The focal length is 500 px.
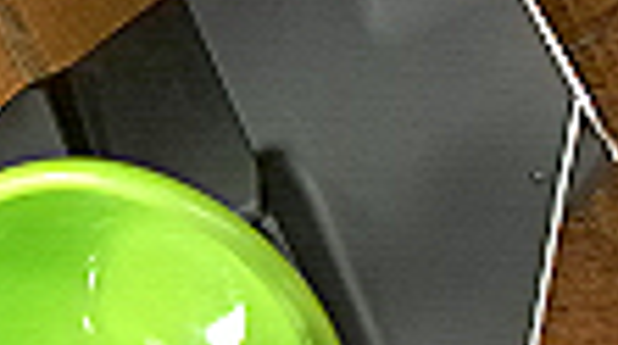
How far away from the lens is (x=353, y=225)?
0.402 metres

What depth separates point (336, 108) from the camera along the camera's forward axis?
408 mm

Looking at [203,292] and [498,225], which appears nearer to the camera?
[203,292]

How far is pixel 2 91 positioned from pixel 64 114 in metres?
0.439

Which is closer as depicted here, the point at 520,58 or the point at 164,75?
the point at 520,58

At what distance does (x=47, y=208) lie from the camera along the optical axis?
0.391 feet

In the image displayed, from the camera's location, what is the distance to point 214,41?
1.425ft

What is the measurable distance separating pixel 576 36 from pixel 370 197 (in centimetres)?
37.8

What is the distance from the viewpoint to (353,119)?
15.94 inches

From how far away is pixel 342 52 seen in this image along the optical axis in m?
0.406

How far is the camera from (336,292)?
39.9cm

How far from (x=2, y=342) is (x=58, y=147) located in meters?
0.408

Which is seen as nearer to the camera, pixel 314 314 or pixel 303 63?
pixel 314 314

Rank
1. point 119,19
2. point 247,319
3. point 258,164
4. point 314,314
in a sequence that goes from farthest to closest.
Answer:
point 119,19 > point 258,164 > point 247,319 > point 314,314

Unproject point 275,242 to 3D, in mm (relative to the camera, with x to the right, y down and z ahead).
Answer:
(-26, 54, 391)

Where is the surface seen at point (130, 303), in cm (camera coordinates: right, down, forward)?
(-5.6, 4.1, 15.2)

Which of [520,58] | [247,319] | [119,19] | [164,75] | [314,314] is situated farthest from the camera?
[119,19]

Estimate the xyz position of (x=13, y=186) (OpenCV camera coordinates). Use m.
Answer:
(-0.068, 0.003, 0.108)

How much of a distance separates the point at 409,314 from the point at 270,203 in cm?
13.5

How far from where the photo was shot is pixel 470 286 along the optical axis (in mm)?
384

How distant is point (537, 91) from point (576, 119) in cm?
3.1

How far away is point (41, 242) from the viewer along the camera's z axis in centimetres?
13.0

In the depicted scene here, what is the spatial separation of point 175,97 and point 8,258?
1.239ft
